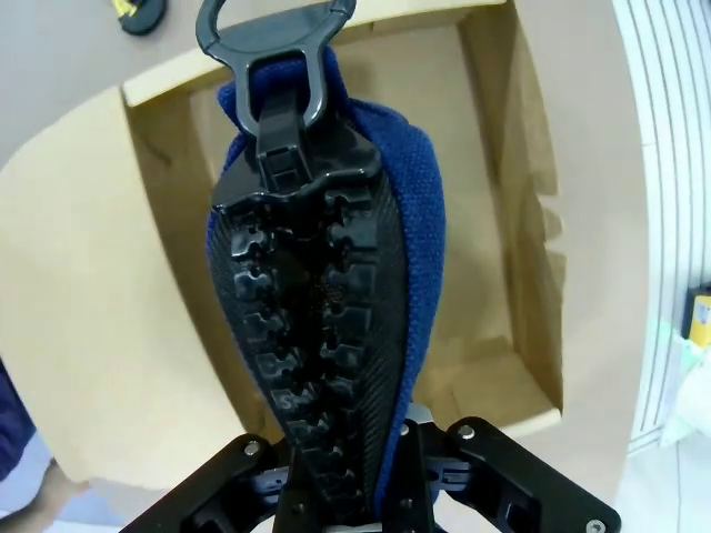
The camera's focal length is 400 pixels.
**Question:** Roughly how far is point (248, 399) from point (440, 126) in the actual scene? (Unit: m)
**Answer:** 0.204 metres.

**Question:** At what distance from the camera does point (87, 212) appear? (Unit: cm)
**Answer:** 16.8 centimetres.

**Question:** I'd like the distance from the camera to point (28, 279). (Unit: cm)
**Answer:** 19.1 centimetres.

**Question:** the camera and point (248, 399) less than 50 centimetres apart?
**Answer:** Yes.

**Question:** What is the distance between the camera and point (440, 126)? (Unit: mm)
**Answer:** 237 millimetres.

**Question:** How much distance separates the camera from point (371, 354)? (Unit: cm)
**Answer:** 7.5 centimetres.

